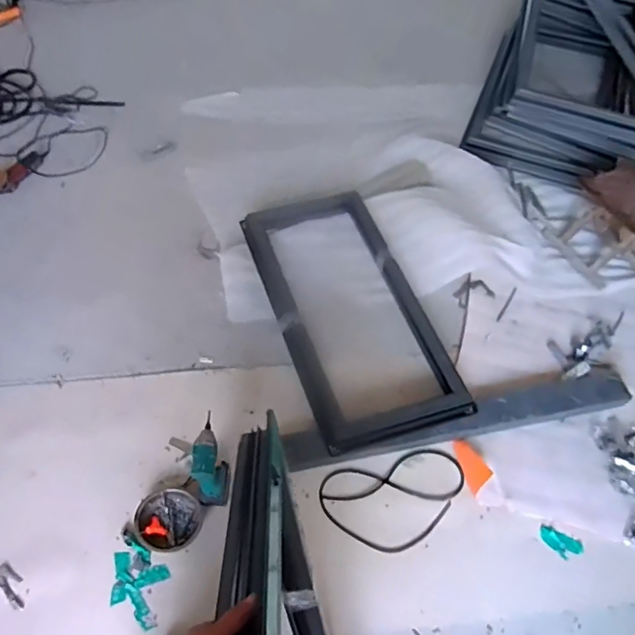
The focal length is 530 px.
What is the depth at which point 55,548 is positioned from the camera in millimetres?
1321

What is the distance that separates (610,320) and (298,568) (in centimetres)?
170.1

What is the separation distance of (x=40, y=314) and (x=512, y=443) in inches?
66.02

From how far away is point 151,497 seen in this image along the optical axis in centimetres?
141.8

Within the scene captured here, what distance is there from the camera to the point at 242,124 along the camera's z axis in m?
2.680

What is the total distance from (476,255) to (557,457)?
83.6 centimetres

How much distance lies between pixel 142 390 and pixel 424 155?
1.730 metres

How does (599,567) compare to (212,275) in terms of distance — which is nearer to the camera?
(599,567)

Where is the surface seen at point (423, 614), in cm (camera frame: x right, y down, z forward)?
(28.8, 80.3, 134.8)

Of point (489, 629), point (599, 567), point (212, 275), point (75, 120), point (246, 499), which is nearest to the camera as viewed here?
point (246, 499)

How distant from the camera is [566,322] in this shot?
2046mm

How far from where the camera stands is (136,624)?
1.243 metres

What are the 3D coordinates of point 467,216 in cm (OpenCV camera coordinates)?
(58.8, -38.5, 220.5)

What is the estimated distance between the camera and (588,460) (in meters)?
1.670

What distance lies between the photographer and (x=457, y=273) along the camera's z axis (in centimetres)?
208.9

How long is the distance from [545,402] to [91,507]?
4.783 feet

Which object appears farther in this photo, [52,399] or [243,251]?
[243,251]

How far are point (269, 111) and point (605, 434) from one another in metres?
2.098

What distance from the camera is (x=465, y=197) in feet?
7.683

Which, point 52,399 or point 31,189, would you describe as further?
point 31,189

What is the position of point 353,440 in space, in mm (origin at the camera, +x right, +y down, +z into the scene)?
(109, 376, 1565)

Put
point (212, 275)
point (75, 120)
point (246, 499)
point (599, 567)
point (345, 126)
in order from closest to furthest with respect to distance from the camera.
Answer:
point (246, 499)
point (599, 567)
point (212, 275)
point (75, 120)
point (345, 126)

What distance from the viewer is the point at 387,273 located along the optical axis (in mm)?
1956
